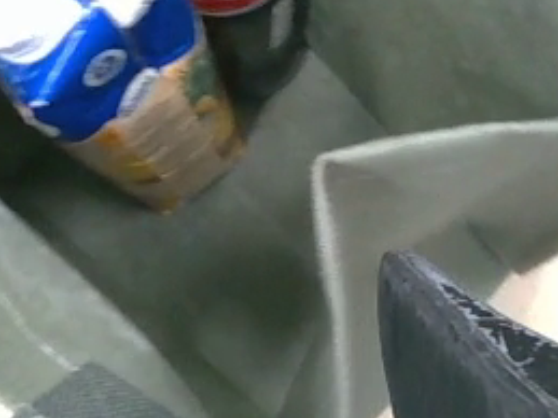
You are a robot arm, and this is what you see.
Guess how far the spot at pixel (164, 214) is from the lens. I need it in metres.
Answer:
0.487 metres
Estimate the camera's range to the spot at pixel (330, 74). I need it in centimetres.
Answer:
49.7 centimetres
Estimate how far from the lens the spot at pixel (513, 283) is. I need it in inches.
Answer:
18.4 inches
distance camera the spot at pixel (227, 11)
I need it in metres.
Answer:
0.370 metres
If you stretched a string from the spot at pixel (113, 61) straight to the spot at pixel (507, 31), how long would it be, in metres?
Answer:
0.134 metres
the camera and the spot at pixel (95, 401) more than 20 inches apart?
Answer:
no
